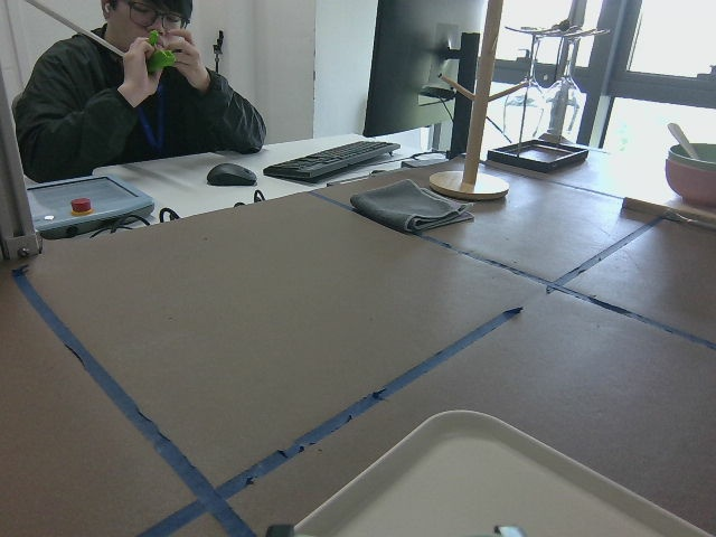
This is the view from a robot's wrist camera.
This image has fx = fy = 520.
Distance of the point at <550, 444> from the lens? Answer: 0.326 m.
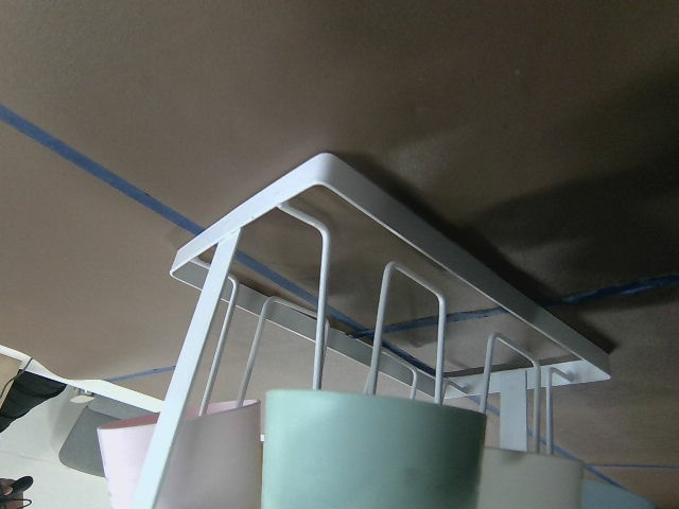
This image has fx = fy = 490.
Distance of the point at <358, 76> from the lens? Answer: 0.153 m.
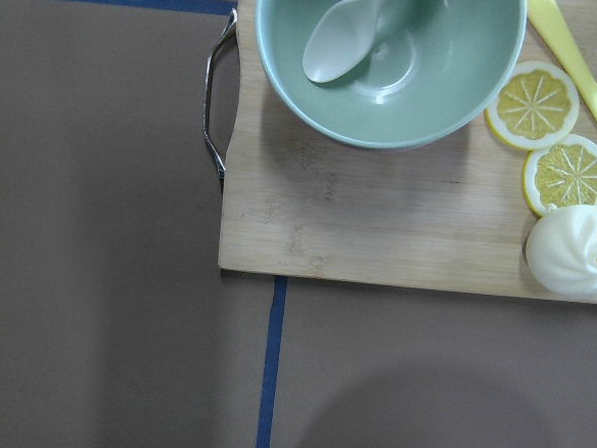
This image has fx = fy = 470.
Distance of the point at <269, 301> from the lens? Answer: 0.331 m.
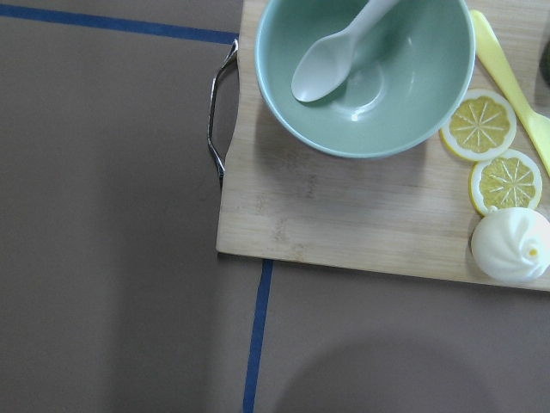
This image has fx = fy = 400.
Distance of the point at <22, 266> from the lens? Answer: 0.338 m.
